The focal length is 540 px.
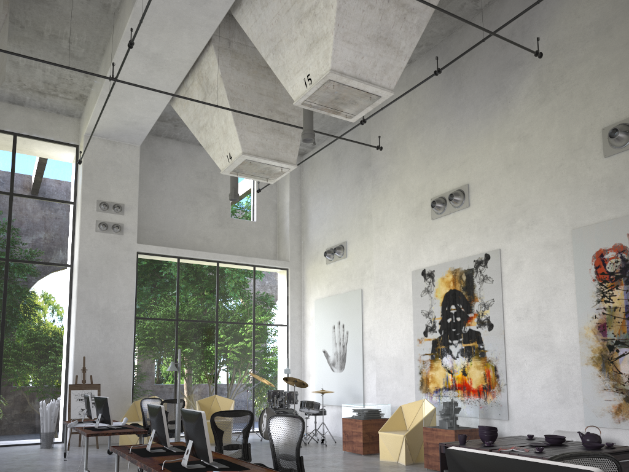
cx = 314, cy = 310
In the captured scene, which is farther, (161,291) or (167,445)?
(161,291)

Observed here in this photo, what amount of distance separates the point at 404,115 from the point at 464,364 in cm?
584

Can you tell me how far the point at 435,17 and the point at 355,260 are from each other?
5910mm

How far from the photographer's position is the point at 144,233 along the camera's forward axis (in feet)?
49.7

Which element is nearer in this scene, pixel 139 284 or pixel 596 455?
pixel 596 455

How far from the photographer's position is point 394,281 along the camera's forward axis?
479 inches

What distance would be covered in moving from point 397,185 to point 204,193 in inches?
257

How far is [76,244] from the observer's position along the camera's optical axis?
45.3ft

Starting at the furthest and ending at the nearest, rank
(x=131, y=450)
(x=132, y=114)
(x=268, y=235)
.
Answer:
(x=268, y=235) > (x=132, y=114) > (x=131, y=450)

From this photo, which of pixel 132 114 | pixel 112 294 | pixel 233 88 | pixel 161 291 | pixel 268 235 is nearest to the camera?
pixel 233 88

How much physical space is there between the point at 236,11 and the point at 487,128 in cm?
497

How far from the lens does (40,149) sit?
27516mm

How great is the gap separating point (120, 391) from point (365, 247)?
23.6 feet

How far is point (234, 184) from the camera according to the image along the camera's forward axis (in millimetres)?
12029

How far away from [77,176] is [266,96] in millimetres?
6554

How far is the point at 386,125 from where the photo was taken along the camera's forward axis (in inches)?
503

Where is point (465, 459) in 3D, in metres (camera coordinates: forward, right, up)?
(2.26, 0.63, -0.62)

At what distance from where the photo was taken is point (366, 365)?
44.7ft

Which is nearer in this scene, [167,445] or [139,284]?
[167,445]

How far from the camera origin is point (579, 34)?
337 inches

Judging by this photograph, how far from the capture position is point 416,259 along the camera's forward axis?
11.6 m

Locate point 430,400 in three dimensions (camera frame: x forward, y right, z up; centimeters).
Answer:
(4304, 924, -712)

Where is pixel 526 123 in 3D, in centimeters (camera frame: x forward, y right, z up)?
(934, 367, 325)
